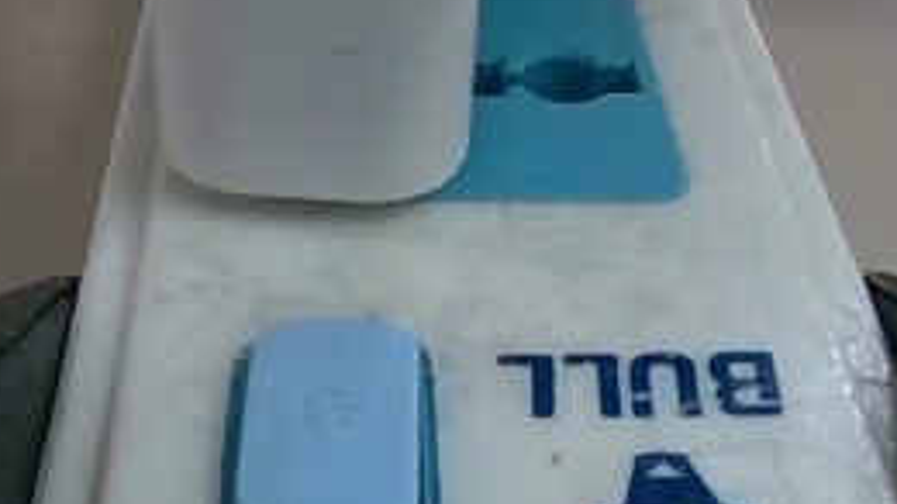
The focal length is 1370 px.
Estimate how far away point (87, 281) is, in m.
0.100
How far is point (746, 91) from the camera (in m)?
0.118
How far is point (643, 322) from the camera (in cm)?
9.6
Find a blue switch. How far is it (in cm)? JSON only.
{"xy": [336, 436], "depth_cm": 8.4}
